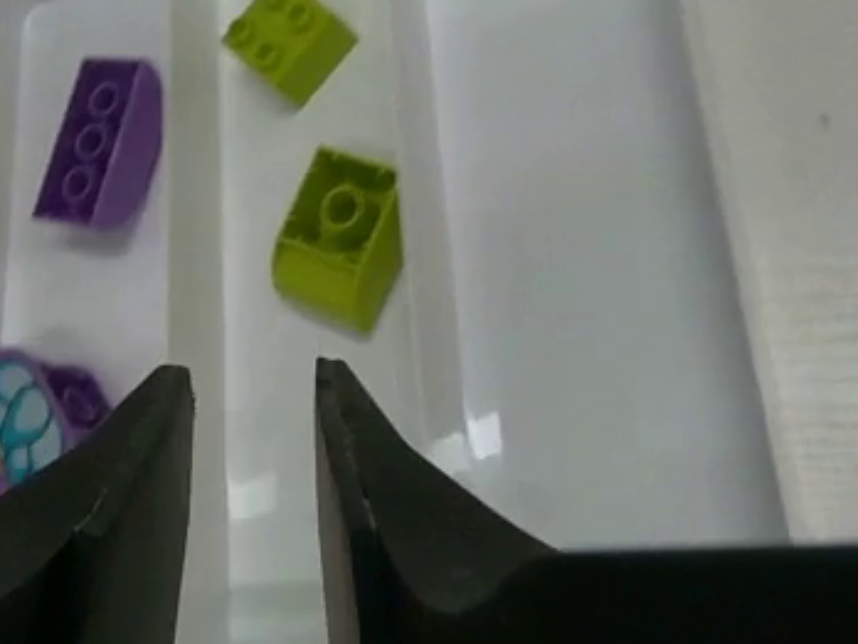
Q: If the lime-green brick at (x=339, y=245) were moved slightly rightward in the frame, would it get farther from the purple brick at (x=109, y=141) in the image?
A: yes
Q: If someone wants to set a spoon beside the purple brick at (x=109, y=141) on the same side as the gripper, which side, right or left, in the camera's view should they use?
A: right
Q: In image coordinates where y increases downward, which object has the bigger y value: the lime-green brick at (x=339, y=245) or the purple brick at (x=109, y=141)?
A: the lime-green brick
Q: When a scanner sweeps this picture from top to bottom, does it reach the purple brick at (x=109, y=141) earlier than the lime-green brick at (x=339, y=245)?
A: yes
